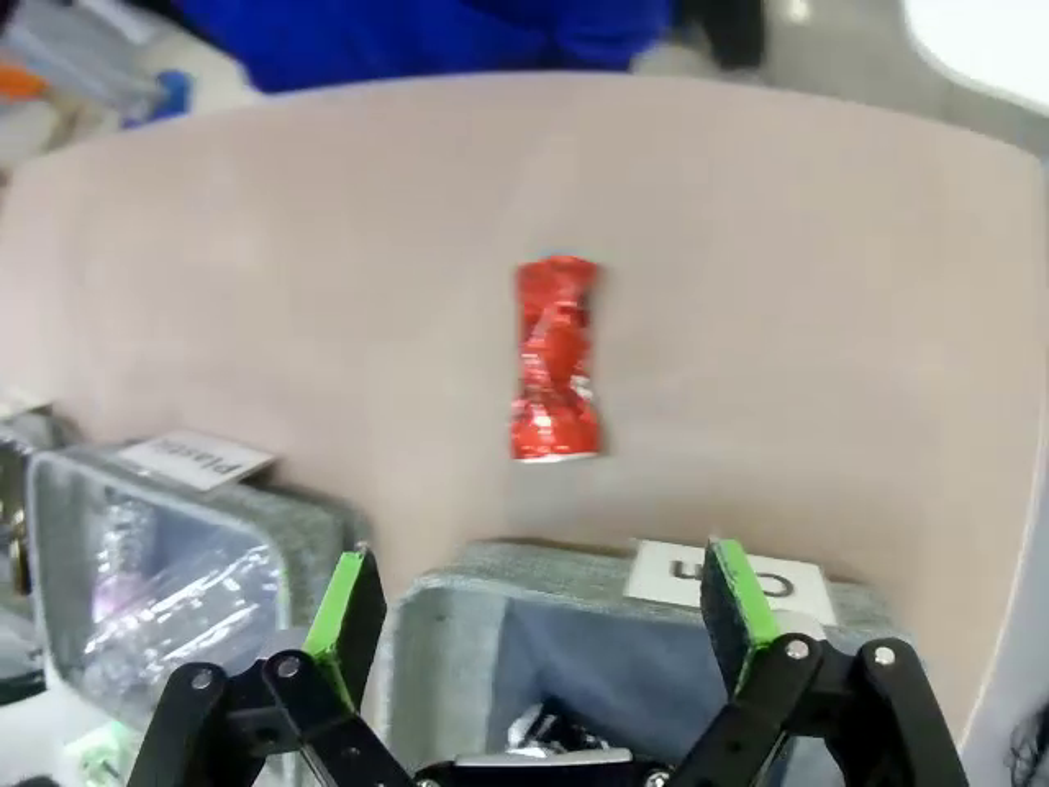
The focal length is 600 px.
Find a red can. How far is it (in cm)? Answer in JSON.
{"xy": [556, 377], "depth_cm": 34.0}
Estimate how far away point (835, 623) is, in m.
0.258
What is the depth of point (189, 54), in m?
1.626
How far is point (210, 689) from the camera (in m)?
0.113
